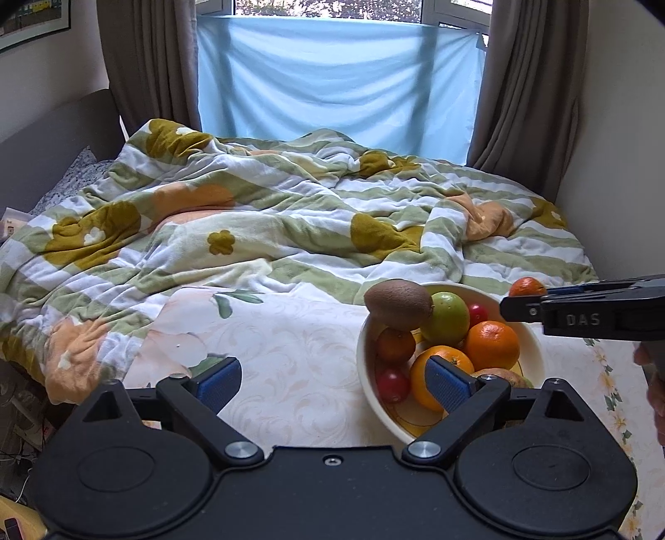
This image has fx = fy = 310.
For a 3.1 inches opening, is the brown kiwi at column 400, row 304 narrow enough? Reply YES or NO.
YES
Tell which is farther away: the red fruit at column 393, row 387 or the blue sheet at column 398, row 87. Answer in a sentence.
The blue sheet is deeper.
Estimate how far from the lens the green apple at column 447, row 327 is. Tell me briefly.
Maybe 10.7 inches.
